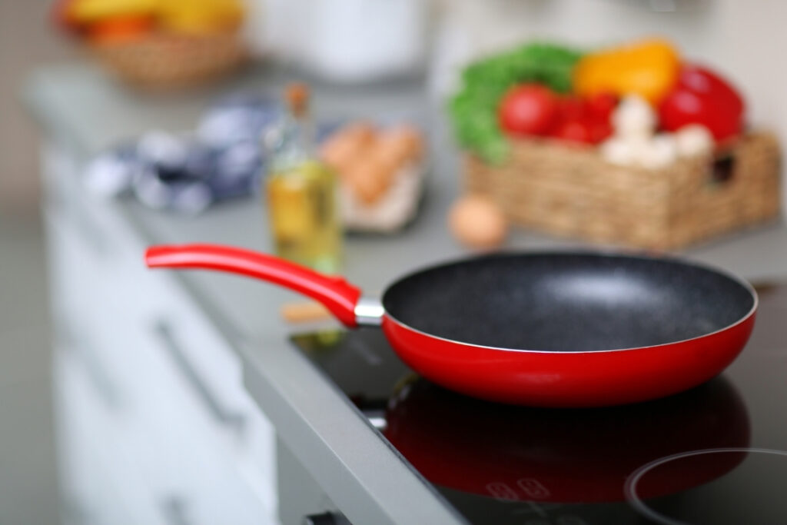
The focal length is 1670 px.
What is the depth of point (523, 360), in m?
1.154
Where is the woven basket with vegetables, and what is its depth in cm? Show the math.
Pixel: (613, 144)
Endpoints: (450, 109), (778, 177)
Span in pixels = √((778 − 450)² + (177 − 109)²) = 335 px
True span ≈ 32.1 cm
Distance = focal length × true span / span in pixels = 1670 × 32.1 / 335 = 160.0 cm
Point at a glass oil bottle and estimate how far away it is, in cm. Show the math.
Pixel: (303, 192)
Endpoints: (289, 85), (313, 267)
Span in pixels = √((313 − 289)² + (267 − 85)²) = 184 px
True span ≈ 16.8 cm
Distance = focal length × true span / span in pixels = 1670 × 16.8 / 184 = 152.5 cm
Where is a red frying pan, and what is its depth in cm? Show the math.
Pixel: (532, 320)
Endpoints: (145, 259), (745, 339)
Span in pixels = √((745 − 145)² + (339 − 259)²) = 605 px
True span ≈ 47.1 cm
Distance = focal length × true span / span in pixels = 1670 × 47.1 / 605 = 130.0 cm
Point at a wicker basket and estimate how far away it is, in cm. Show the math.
Pixel: (632, 194)
Endpoints: (467, 189), (779, 194)
Span in pixels = √((779 − 467)² + (194 − 189)²) = 312 px
True span ≈ 29.3 cm
Distance = focal length × true span / span in pixels = 1670 × 29.3 / 312 = 156.8 cm
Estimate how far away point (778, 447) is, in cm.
114.9
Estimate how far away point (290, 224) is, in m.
1.521
